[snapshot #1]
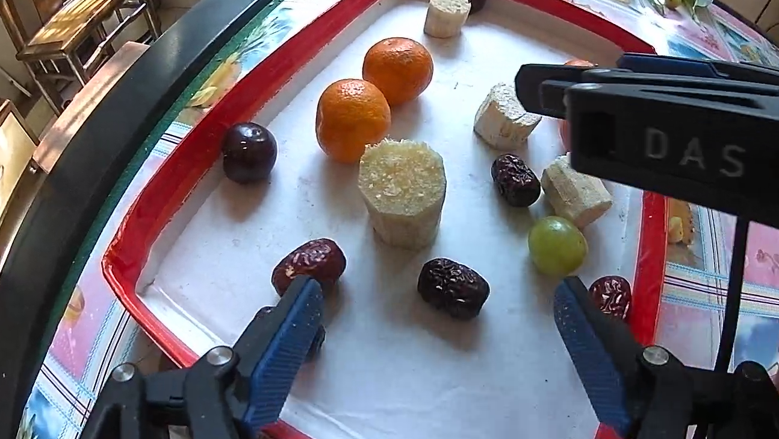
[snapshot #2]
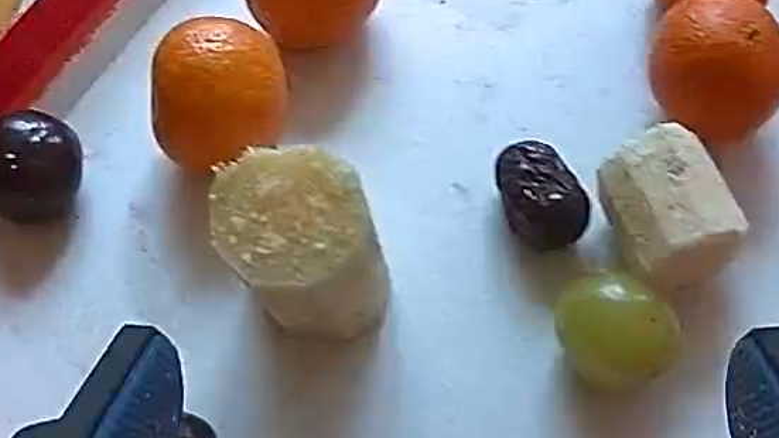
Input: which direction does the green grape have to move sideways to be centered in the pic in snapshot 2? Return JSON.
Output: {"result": "left"}
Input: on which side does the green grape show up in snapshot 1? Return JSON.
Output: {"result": "right"}
